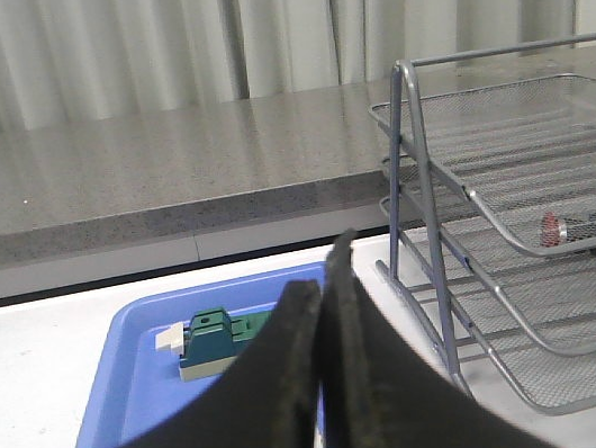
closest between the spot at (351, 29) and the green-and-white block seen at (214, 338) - the green-and-white block seen at (214, 338)
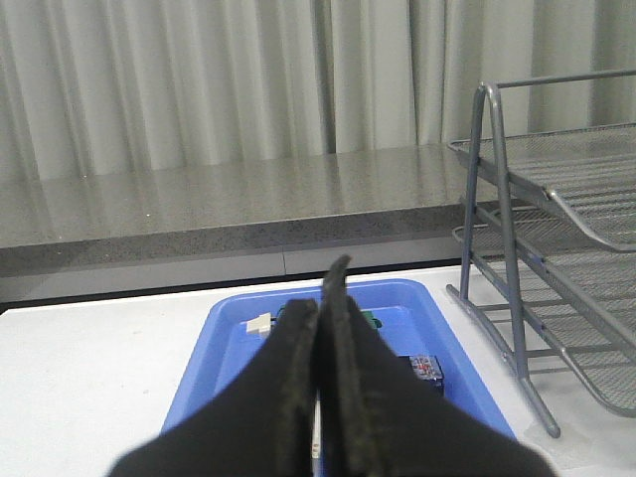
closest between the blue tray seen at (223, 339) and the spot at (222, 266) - the blue tray seen at (223, 339)
